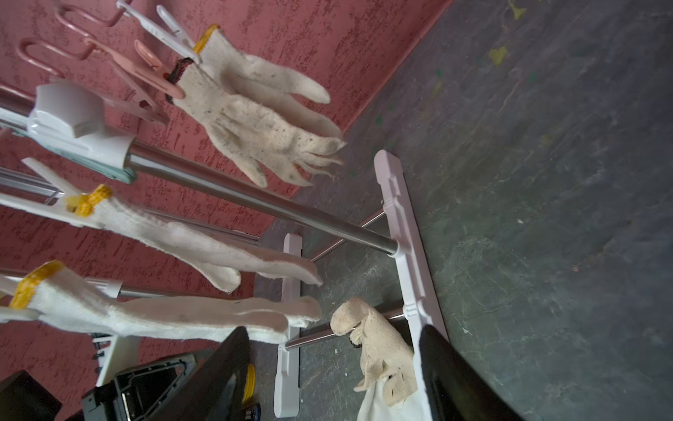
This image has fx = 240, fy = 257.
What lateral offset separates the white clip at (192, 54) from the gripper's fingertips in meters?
Left by 0.150 m

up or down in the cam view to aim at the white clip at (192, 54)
Up

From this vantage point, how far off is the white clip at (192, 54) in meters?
0.248 m

